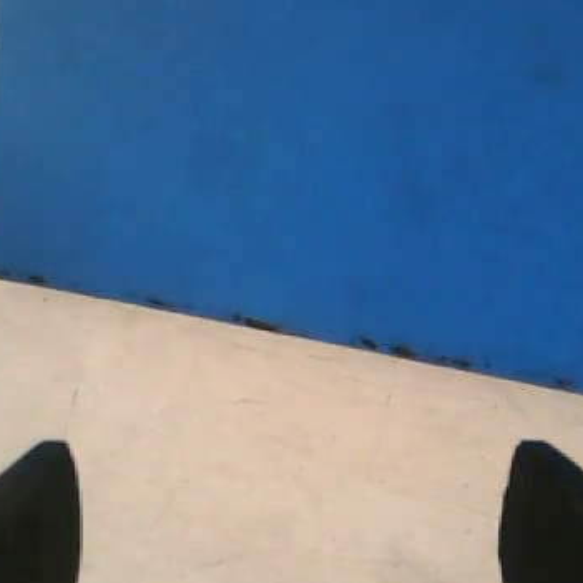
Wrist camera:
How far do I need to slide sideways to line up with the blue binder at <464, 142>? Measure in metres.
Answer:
0.038 to the right
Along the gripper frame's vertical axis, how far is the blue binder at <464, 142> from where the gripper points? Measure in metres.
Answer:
0.038 up
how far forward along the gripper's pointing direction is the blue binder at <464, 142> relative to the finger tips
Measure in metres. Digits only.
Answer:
0.075
